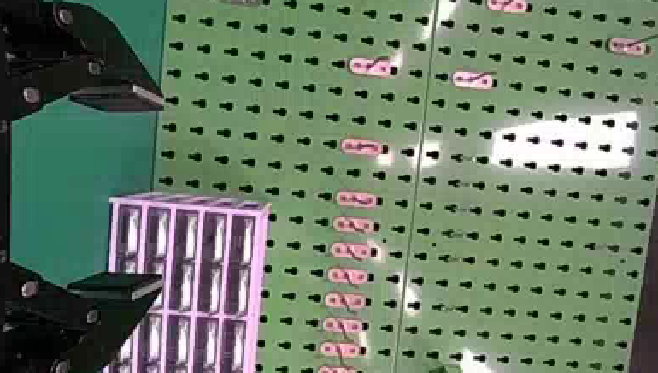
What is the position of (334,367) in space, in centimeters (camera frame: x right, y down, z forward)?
(1.0, 35.8, 72.5)

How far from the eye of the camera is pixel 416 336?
73.6 centimetres

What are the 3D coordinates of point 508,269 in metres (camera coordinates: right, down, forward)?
(0.360, 0.167, 0.745)

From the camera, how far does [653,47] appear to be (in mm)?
744

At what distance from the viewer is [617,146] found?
0.749 metres

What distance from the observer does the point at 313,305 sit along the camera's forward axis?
0.716 meters

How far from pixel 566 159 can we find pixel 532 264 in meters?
0.219

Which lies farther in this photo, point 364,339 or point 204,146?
point 364,339

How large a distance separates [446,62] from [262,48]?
35.0 centimetres

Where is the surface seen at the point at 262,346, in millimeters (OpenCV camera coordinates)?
(-134, 321, 731)

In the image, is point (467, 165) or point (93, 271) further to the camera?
point (467, 165)

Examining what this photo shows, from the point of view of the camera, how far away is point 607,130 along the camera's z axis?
0.745 m

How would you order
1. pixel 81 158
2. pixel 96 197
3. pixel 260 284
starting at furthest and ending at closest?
pixel 260 284, pixel 96 197, pixel 81 158

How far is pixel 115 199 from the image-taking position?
0.528 m

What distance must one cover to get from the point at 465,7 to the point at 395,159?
31.9 cm

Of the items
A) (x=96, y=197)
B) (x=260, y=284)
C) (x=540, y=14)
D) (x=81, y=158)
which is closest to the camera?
(x=81, y=158)

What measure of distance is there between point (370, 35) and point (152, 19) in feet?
1.259

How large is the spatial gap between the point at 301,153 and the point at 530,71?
473 mm

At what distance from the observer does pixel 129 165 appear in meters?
0.577

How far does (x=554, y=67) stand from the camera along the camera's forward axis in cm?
72.9

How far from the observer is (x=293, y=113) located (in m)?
0.692

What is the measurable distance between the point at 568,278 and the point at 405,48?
565mm
